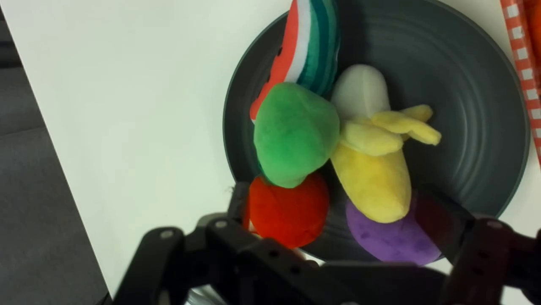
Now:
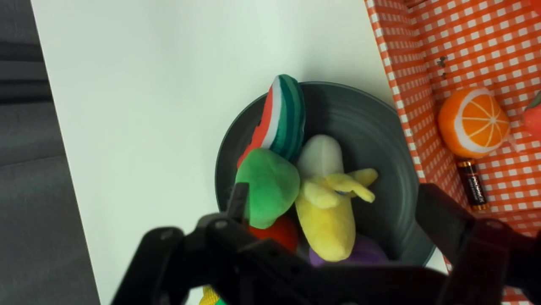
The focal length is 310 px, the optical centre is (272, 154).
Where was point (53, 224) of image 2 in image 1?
[46, 199]
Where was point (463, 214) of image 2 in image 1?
on the gripper
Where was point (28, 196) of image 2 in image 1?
[14, 172]
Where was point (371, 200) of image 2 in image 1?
[436, 141]
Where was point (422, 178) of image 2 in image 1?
[534, 99]
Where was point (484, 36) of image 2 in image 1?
out of view
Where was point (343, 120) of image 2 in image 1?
[386, 44]
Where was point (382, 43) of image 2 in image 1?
out of view
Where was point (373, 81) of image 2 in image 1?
out of view
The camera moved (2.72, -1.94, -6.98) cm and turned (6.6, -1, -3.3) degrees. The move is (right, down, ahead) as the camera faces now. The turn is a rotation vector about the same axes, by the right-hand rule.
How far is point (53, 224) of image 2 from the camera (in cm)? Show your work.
Match in image 1: (46, 199)
Lens distortion: small
Corrected for the turn = (46, 199) rotated by (-6.6, 1, 3.3) degrees = (46, 222)
Disparity in x = 46 - 53 = -7 px, too small to triangulate
Depth ~ 112.8 cm
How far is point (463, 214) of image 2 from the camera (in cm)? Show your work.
Match in image 1: it moves with the camera, so can't triangulate
Depth ~ 12.6 cm
